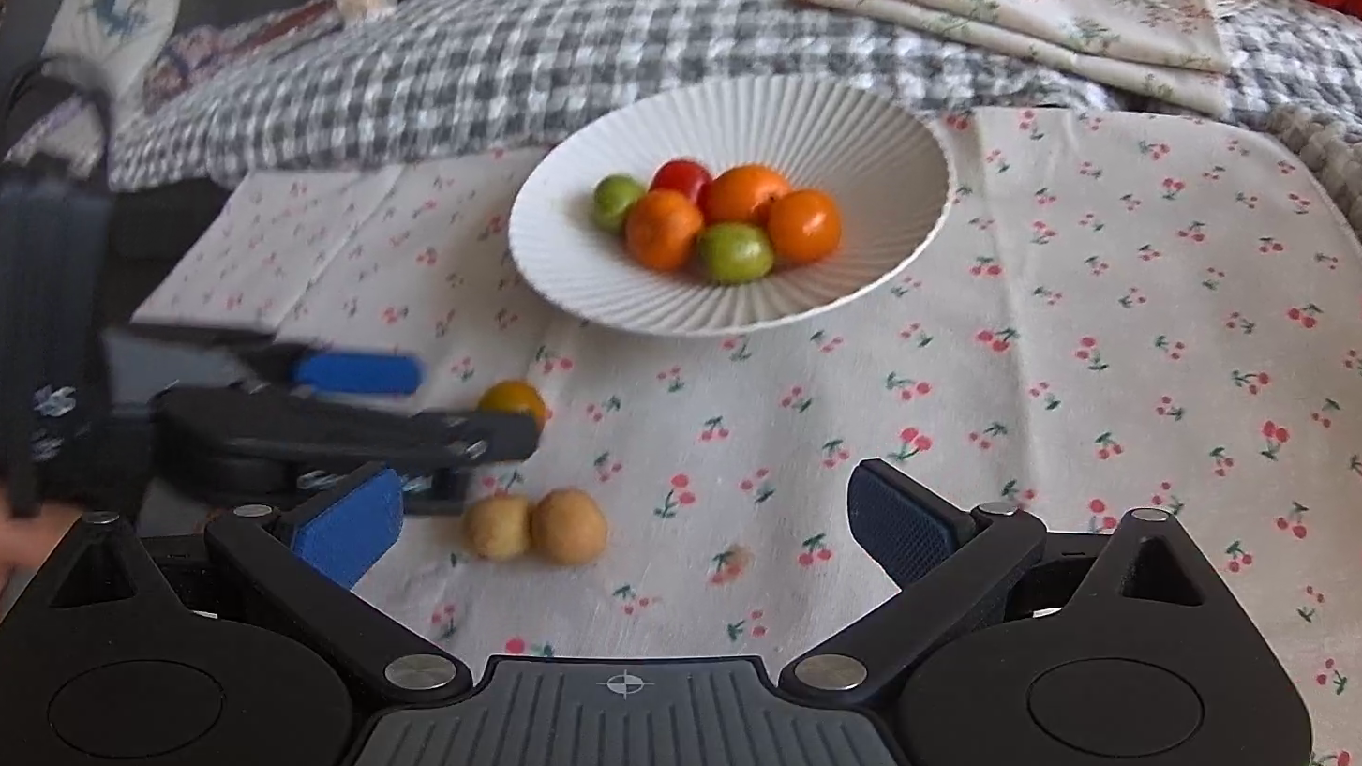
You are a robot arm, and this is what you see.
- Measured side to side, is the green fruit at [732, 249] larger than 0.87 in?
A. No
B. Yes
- B.
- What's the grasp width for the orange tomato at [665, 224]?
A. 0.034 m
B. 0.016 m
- A.
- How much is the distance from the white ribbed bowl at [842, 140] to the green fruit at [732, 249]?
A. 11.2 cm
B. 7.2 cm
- A.
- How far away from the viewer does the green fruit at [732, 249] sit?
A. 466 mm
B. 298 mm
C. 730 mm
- B.
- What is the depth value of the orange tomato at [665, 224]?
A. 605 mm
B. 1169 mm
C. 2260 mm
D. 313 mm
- D.
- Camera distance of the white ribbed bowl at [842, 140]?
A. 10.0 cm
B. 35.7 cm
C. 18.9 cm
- B.
